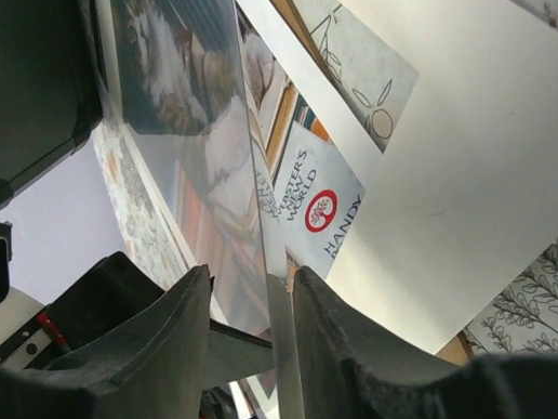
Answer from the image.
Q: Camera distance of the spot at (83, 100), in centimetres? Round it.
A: about 52 centimetres
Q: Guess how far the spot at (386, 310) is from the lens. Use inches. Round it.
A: about 7 inches
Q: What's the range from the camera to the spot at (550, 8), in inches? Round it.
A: about 4 inches
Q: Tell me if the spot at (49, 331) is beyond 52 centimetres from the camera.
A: no
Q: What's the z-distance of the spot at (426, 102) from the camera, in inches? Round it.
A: about 5 inches
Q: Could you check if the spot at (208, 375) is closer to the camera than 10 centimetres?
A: no
